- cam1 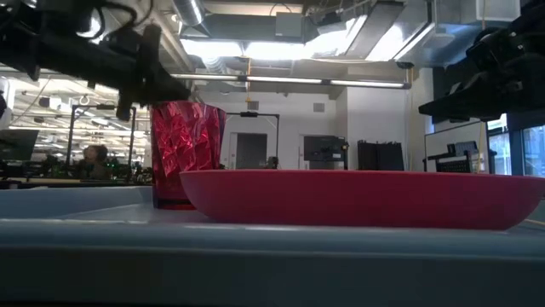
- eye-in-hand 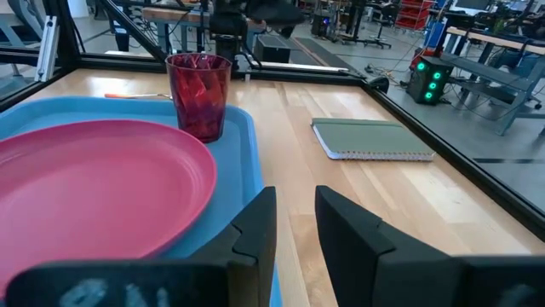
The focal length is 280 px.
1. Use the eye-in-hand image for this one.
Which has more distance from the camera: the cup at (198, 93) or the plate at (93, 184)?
The cup
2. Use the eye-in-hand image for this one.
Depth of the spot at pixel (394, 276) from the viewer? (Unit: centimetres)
Approx. 5.3 centimetres
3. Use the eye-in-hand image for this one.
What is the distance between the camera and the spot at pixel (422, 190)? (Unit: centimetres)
Approx. 37.4 centimetres
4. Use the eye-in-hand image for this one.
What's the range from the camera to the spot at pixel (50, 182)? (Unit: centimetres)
Approx. 29.6 centimetres
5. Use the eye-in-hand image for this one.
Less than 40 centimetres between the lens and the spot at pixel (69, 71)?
No
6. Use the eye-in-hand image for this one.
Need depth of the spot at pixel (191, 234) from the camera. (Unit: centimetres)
Approx. 26.6 centimetres
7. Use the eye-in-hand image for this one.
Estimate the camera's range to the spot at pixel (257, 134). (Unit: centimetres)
Approx. 46.0 centimetres
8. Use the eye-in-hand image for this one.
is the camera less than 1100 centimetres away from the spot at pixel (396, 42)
Yes
